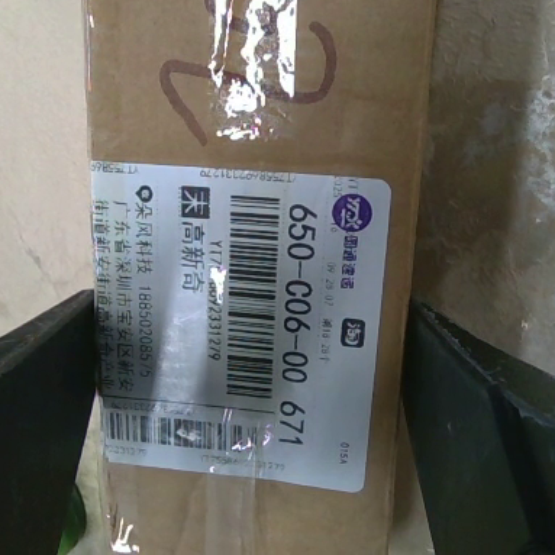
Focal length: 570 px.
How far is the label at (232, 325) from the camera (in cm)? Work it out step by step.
Actual size ≈ 6.2 cm
Opposite edges: (97, 316), (377, 336)
Apparent size = √((377 − 97)² + (336 − 316)²) = 281 px
Depth = focal length × actual size ÷ apparent size = 570 × 6.2 ÷ 281 = 12.6 cm
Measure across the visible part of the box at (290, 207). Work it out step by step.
Actual size ≈ 6.8 cm
Opposite edges: (94, 207), (416, 207)
Apparent size = 416 − 94 = 322 px
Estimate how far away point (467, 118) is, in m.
0.166
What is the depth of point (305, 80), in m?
0.112
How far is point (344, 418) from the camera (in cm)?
12.5
